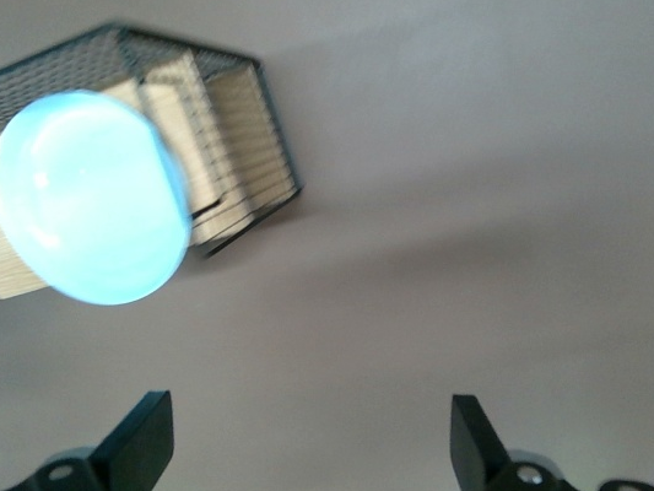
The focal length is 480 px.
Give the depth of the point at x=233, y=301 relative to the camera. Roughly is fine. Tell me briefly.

Depth: 62 centimetres.

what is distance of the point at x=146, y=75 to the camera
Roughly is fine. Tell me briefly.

The camera is 38 centimetres from the point at x=146, y=75.

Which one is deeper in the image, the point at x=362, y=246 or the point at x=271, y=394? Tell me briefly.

The point at x=271, y=394, I'd say.

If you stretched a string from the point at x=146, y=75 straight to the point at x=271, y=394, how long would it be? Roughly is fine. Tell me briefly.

That's roughly 44 centimetres.

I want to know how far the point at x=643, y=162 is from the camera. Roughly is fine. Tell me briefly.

47 centimetres from the camera.

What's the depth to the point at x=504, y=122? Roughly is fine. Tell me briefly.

That's 49 centimetres.

